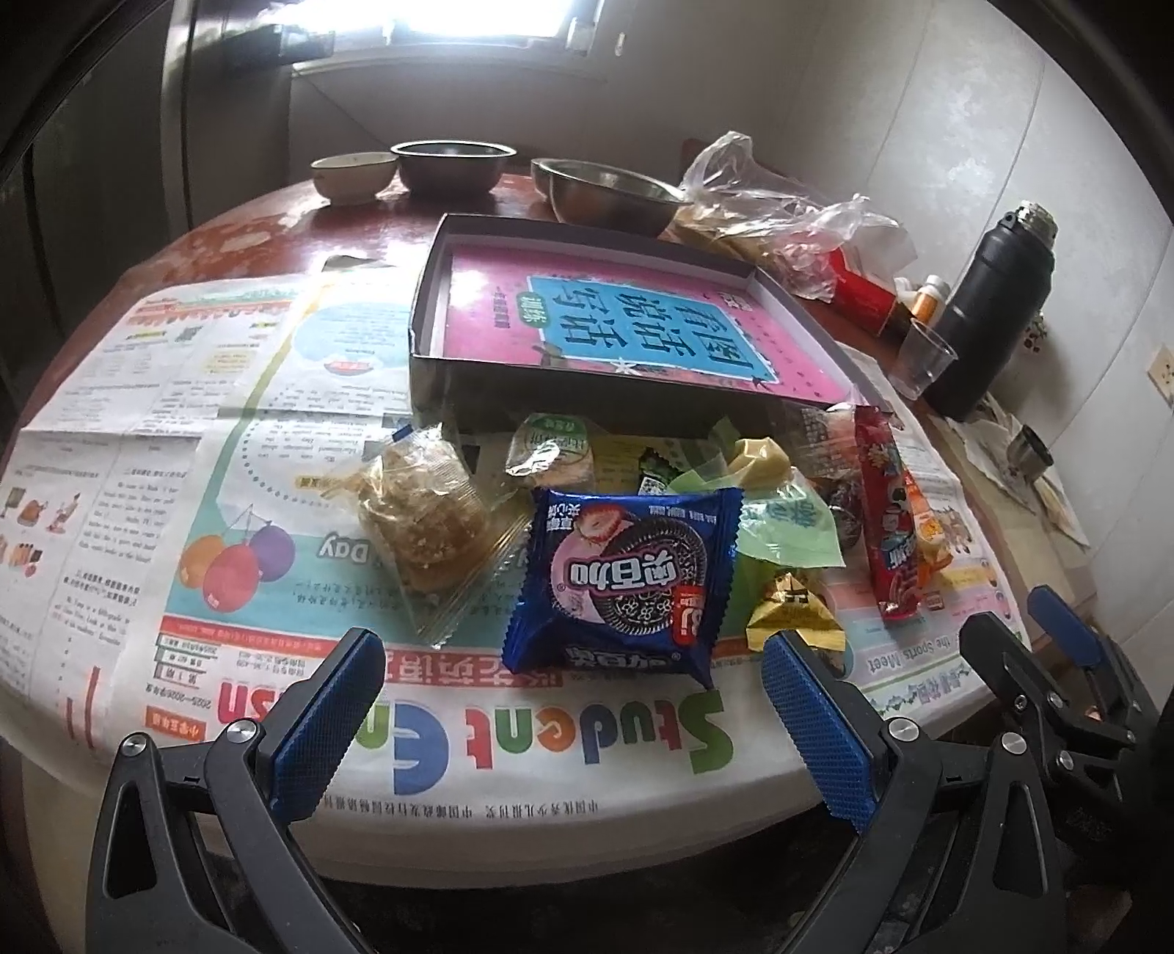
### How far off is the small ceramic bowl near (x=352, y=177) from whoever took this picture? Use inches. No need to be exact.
Somewhere near 14 inches.

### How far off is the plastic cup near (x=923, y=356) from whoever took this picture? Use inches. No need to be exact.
Somewhere near 14 inches.

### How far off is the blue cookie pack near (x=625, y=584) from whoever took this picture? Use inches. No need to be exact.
Somewhere near 6 inches.

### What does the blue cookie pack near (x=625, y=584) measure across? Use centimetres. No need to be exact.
7 centimetres, roughly.

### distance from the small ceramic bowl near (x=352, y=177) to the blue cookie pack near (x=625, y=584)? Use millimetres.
Around 529 millimetres.

